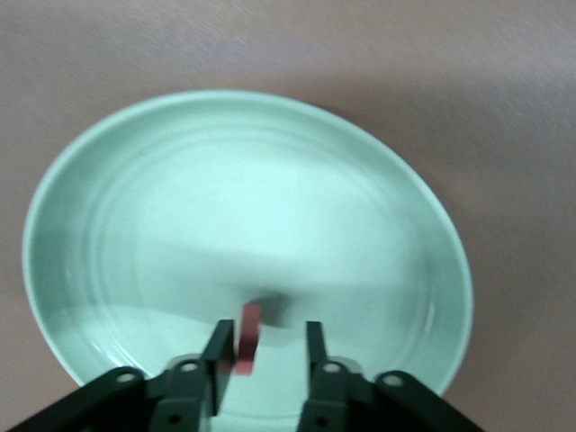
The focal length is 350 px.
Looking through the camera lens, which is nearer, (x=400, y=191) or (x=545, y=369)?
(x=400, y=191)

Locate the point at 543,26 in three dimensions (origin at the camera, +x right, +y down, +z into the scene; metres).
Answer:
(0.093, -0.071, 0.127)

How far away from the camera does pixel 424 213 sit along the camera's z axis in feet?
0.458

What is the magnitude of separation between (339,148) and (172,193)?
0.078m

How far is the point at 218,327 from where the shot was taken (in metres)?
0.152

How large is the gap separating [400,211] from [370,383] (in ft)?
0.227

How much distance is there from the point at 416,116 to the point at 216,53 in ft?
0.278

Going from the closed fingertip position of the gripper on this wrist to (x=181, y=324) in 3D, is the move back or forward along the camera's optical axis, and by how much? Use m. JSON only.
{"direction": "forward", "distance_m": 0.024}

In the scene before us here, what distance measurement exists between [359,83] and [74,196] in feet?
0.429

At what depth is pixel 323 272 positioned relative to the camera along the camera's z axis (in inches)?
6.64

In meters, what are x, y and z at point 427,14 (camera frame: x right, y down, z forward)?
(0.051, -0.076, 0.128)

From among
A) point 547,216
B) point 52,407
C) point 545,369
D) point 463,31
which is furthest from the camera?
point 545,369

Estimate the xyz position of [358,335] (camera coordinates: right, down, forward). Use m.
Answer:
(0.035, 0.060, 0.180)

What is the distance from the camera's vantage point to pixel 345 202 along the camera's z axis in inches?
6.07

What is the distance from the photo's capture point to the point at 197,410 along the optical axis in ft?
0.291

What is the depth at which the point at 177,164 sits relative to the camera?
0.503ft

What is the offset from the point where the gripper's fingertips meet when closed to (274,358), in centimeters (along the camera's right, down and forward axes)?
(0.2, 1.4, 2.6)

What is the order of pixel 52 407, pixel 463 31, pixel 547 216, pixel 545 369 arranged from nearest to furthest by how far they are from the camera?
pixel 52 407 → pixel 463 31 → pixel 547 216 → pixel 545 369

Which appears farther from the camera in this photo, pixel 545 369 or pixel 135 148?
pixel 545 369

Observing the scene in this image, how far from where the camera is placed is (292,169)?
15.1 cm

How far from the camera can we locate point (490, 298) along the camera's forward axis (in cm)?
17.3

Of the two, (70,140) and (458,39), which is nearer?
(458,39)

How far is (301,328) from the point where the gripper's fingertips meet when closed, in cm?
2.5

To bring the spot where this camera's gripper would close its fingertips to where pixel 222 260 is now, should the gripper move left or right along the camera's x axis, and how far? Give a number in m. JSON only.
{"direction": "left", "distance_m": 0.023}

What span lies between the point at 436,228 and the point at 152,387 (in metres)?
0.118

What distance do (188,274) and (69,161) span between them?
7.4 cm

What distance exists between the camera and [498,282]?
170 millimetres
